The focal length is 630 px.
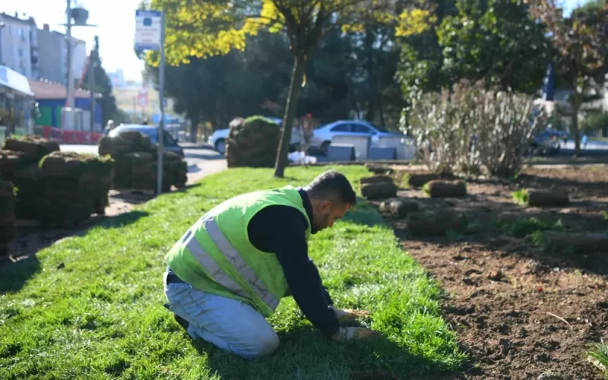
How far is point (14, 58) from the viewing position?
36.9 metres

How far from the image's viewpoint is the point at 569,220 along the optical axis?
7348 mm

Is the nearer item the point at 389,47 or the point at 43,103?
the point at 389,47

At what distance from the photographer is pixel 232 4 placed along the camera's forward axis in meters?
13.2

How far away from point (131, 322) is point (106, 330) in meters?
0.16

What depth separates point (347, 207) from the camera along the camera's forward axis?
11.8 feet

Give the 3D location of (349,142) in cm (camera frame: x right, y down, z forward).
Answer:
(170, -178, 2366)

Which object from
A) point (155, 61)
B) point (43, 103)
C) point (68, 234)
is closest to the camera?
point (68, 234)

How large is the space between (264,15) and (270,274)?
1106 centimetres

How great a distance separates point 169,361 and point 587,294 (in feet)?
9.51

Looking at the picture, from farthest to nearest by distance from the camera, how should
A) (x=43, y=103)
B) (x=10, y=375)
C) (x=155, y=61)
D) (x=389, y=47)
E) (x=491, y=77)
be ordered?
(x=43, y=103) > (x=389, y=47) > (x=491, y=77) > (x=155, y=61) > (x=10, y=375)

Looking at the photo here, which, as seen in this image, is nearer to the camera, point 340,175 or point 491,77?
point 340,175

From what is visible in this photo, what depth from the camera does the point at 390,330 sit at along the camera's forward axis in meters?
3.79

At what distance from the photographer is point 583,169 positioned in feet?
47.9

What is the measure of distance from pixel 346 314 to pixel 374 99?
35.3 metres

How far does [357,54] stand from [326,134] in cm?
1171

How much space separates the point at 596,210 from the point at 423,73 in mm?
12530

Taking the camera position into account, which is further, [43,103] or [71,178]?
[43,103]

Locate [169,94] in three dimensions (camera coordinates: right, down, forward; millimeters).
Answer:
(-9199, -6541, 43250)

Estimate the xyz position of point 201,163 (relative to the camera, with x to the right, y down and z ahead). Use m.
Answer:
(-3.84, -1.01, 23.53)

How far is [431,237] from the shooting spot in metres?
6.78

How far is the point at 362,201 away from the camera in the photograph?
9.39m

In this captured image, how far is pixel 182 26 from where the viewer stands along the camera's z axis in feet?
44.1
